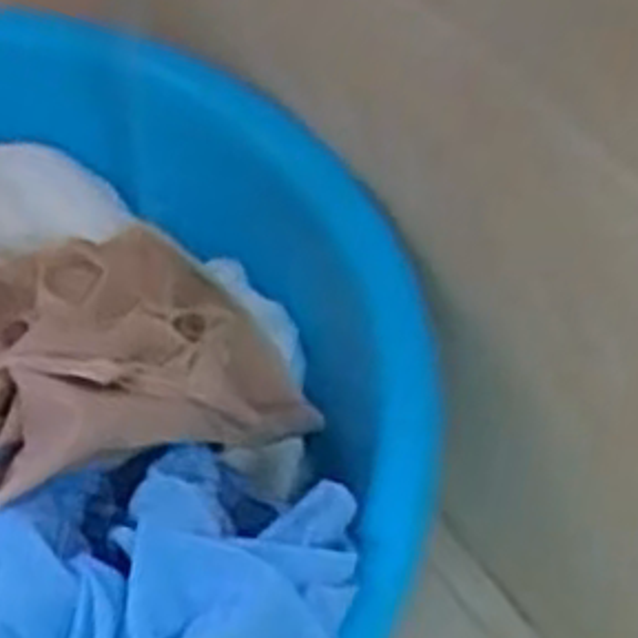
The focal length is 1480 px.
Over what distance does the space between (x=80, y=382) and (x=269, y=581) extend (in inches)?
4.16

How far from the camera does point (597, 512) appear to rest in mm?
655

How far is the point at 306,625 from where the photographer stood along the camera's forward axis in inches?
19.05

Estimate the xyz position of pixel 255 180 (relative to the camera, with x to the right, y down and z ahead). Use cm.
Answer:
(-3.0, -6.6, 69.9)

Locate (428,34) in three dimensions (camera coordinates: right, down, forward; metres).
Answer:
(0.046, -0.120, 0.628)

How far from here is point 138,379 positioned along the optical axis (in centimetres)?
54.8

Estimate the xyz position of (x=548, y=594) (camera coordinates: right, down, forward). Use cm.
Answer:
(10.4, 12.6, 69.7)

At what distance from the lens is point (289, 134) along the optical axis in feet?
2.239

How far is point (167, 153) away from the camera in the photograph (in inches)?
28.41

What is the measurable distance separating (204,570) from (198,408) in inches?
2.88

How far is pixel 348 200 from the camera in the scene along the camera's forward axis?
0.683 meters

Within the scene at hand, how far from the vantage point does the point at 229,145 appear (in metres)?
0.702

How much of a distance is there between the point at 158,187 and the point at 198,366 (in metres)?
0.187

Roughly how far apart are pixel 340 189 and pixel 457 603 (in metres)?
0.206

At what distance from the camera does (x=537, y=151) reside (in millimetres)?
598

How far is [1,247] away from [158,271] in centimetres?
7.0

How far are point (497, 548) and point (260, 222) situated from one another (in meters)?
0.190

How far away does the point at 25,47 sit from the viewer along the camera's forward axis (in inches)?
29.83
